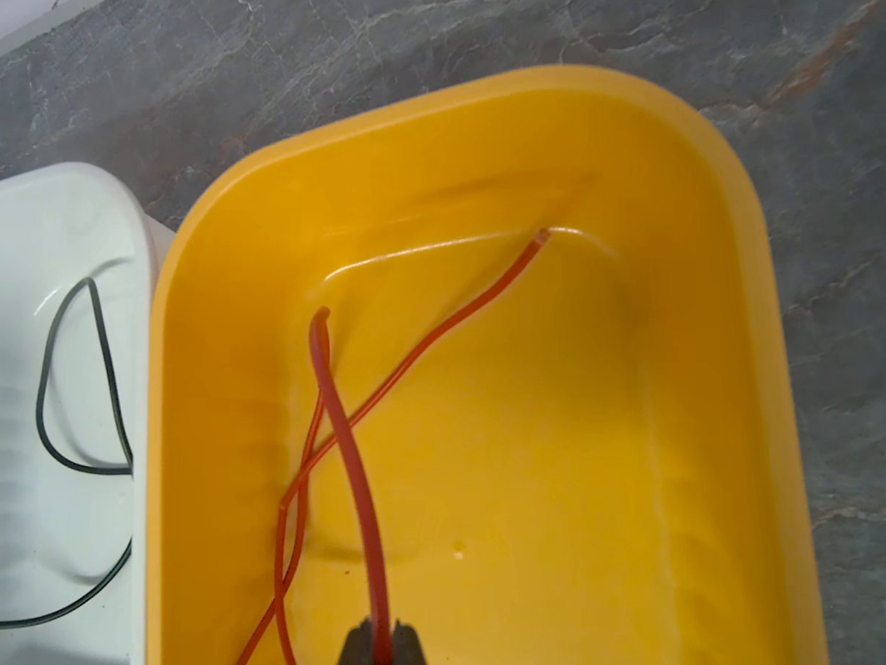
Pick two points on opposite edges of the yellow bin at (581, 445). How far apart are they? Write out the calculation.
True span ≈ 16.2 cm
Edges: (149, 447), (798, 447)
Span in the image = 798 - 149 = 649 px
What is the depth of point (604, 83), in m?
0.113
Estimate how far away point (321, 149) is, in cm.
14.1
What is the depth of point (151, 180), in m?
0.253
